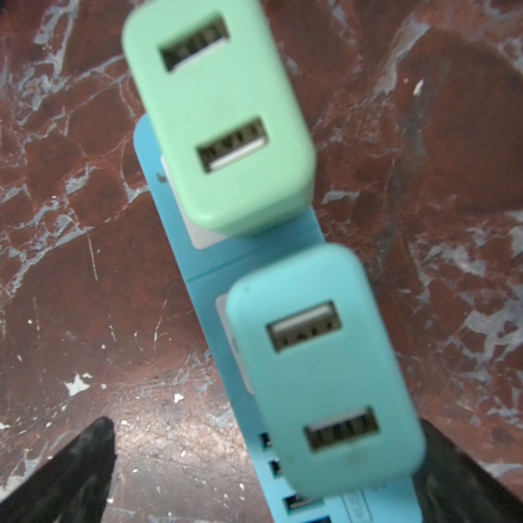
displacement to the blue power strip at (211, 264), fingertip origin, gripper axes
0.014 m to the left / 0.042 m up / 0.028 m forward
